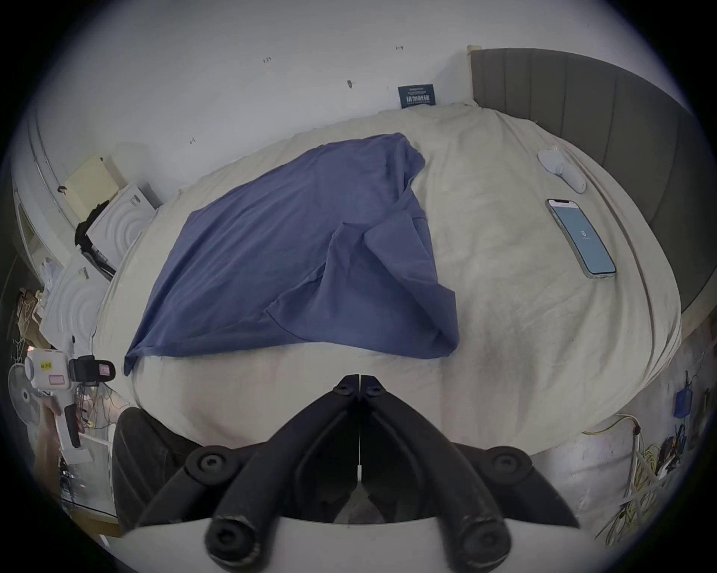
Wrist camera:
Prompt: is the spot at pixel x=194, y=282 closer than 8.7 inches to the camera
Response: No

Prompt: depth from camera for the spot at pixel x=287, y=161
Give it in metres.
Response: Close to 0.522 metres.

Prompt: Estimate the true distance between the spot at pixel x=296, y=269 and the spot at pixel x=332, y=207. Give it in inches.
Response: ~4.7 inches

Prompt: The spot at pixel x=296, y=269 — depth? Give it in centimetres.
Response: The camera is 25.6 centimetres from the spot at pixel x=296, y=269.

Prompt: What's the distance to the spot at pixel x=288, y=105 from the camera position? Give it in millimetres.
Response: Depth: 760 millimetres.

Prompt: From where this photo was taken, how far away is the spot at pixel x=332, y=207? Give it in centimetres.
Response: Maybe 31.0 centimetres.

